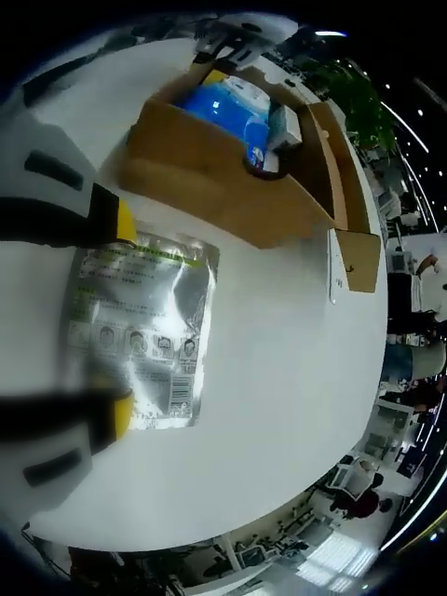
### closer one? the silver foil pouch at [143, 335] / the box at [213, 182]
The box

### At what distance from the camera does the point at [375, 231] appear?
About 56.2 cm

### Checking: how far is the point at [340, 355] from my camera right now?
About 31.0 cm

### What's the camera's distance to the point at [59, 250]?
About 10.0 cm

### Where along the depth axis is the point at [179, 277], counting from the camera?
About 15.1 cm

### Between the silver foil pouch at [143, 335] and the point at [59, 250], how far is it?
About 9.2 cm

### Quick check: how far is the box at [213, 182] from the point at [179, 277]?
About 7.7 cm

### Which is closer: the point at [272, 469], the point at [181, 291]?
The point at [181, 291]

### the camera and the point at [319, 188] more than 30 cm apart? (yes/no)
No

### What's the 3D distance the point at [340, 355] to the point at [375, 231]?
About 63.1 cm

